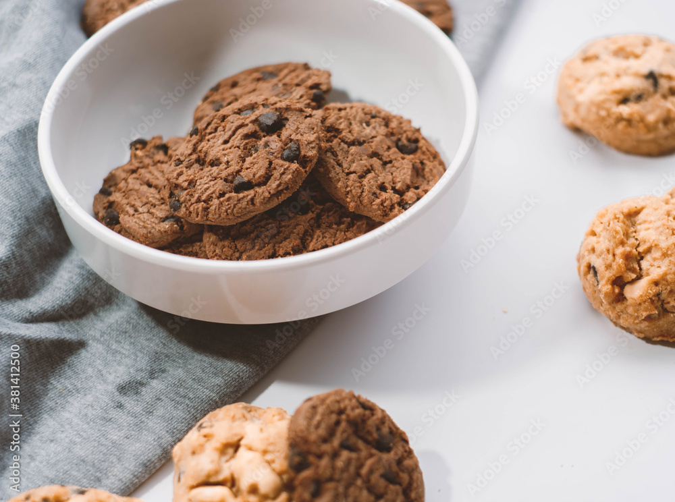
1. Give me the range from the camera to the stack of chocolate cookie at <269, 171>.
28.0 centimetres
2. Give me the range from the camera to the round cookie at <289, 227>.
29.2 centimetres
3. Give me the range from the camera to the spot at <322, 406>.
26.0 centimetres
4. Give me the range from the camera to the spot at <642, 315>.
30.0 centimetres
